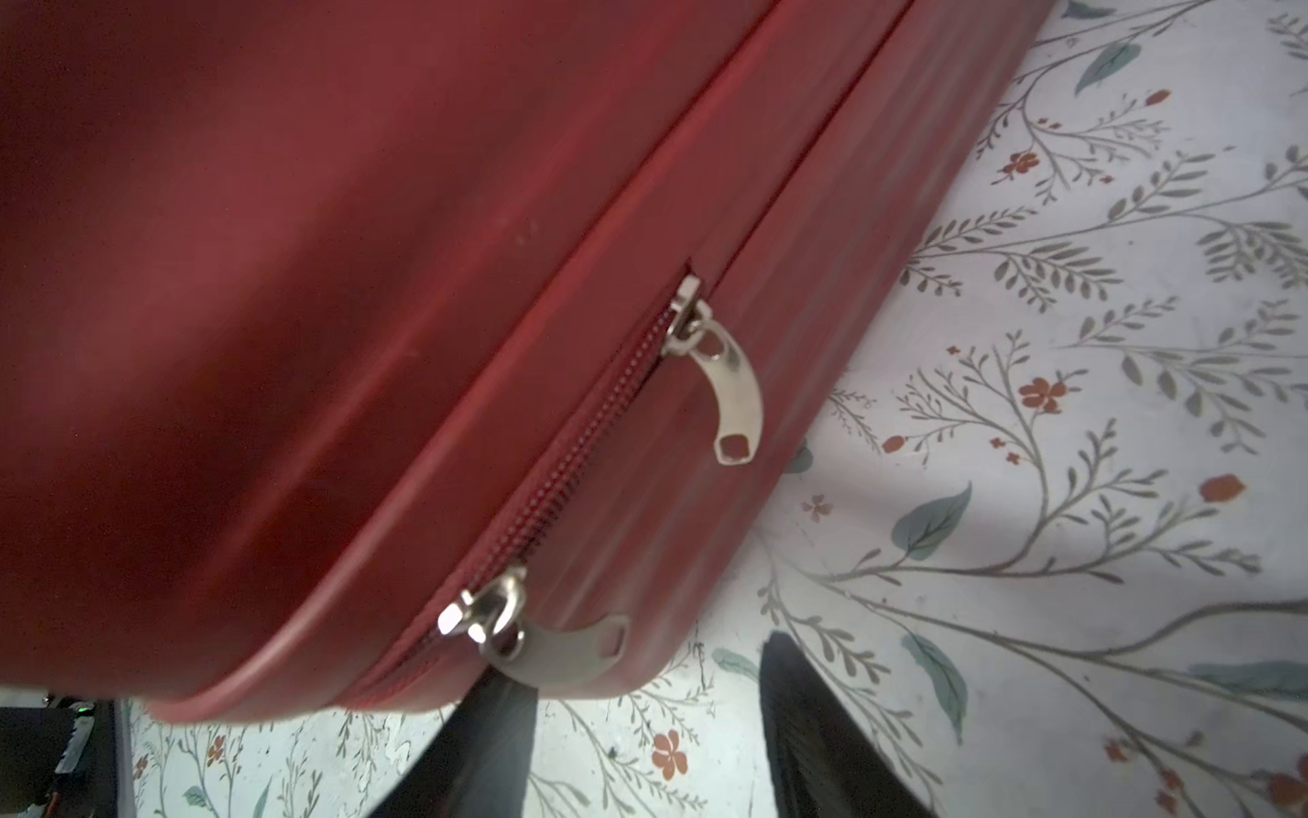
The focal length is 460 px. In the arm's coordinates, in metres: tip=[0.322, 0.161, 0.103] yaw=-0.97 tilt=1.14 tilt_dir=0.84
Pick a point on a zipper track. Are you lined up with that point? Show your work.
Zipper track: pixel (566, 474)
Spot straight below the gripper: (773, 700)
Gap right in the picture: about 0.003 m
Gap up in the picture: about 0.022 m
Picture right, in the arm's axes = (cos(yaw), sin(yaw)) = (cos(-0.97), sin(-0.97)) = (0.565, -0.825)
Picture up, in the arm's axes = (-sin(yaw), cos(yaw)) = (0.825, 0.565)
Move = gap right * picture right + gap up * picture up = 0.003 * (0.565, -0.825) + 0.022 * (0.825, 0.565) = (0.020, 0.010) m
Goal = tip + move = (0.322, 0.161) + (0.020, 0.010) = (0.342, 0.171) m
Length of the move = sqrt(0.020^2 + 0.010^2) = 0.022 m
Lined up (within 0.02 m)? 0.022 >= 0.02, so no
